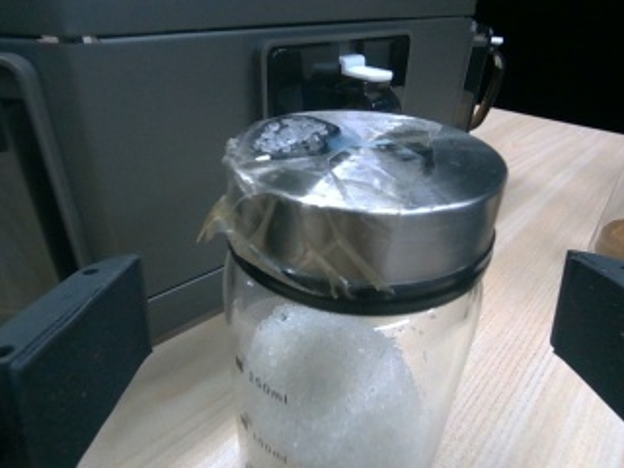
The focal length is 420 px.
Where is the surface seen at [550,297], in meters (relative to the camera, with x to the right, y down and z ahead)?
(0.114, 0.030, 0.199)

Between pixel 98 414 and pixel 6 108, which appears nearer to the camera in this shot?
pixel 98 414

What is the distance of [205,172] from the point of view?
0.145 meters

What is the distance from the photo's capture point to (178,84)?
0.125 metres

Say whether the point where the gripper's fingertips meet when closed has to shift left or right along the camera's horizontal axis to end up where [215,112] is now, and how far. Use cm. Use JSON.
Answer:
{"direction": "left", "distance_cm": 4.2}

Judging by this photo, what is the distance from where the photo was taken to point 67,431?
65 mm

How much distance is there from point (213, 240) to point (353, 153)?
0.104 meters

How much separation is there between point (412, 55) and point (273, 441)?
0.171m

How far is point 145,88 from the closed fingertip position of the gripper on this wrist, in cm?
7.6

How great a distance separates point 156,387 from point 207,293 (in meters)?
0.038

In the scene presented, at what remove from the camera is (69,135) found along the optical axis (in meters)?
0.114

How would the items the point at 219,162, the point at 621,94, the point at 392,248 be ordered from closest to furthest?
the point at 392,248
the point at 219,162
the point at 621,94

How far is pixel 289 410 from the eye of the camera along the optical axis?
3.31 inches

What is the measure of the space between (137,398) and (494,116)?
473mm

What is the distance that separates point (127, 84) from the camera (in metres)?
0.115

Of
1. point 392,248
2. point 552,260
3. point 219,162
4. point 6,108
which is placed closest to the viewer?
point 392,248

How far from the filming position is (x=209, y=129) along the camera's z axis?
13.9 cm

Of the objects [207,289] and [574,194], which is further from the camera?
[574,194]

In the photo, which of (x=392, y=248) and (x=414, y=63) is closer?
(x=392, y=248)

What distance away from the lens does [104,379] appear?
75mm

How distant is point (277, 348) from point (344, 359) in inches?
0.49

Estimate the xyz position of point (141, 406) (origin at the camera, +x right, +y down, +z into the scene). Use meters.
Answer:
(-0.058, 0.059, 0.144)

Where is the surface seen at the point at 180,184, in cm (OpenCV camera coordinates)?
(-4.3, -1.6, 14.0)

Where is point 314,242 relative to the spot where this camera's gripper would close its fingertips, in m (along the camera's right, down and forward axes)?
(-0.010, -0.006, -0.049)

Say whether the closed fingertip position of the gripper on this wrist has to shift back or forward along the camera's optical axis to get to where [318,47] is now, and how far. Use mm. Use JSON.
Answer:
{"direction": "forward", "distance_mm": 37}

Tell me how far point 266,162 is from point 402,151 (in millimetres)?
22

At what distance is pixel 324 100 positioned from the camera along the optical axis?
15.9cm
